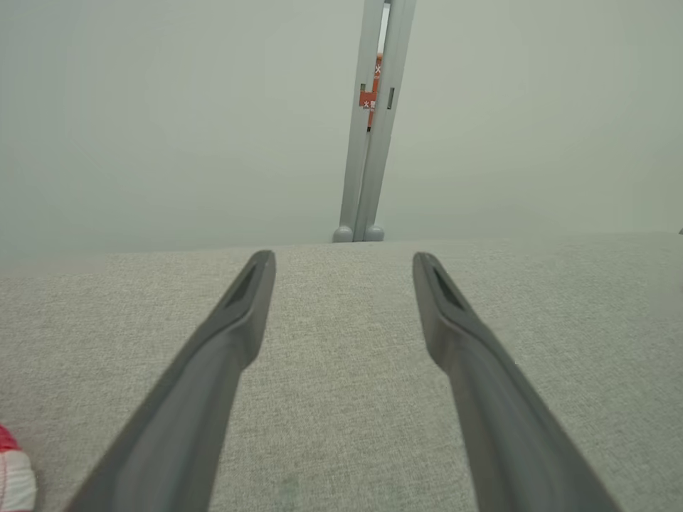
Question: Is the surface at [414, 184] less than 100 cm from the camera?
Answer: yes

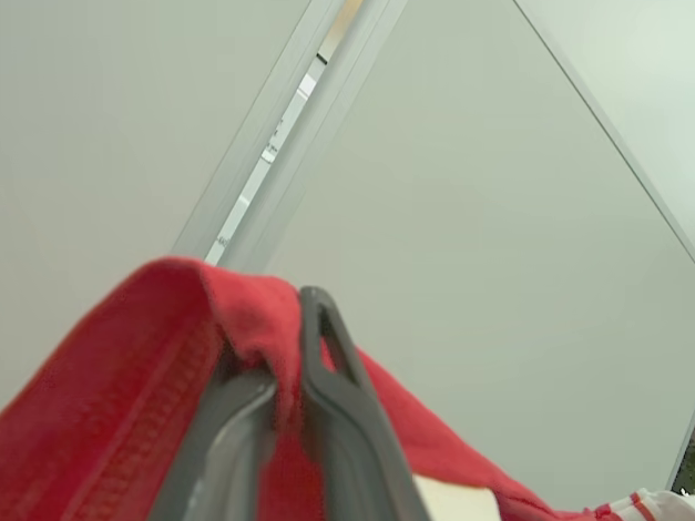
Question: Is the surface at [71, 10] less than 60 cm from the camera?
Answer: yes

